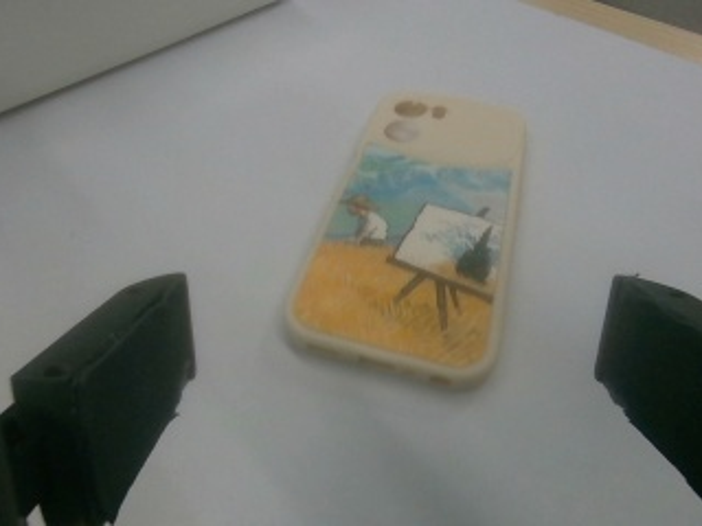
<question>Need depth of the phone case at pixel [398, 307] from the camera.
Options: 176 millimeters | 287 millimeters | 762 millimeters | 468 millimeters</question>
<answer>176 millimeters</answer>
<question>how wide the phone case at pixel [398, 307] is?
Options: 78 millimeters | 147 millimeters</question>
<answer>78 millimeters</answer>
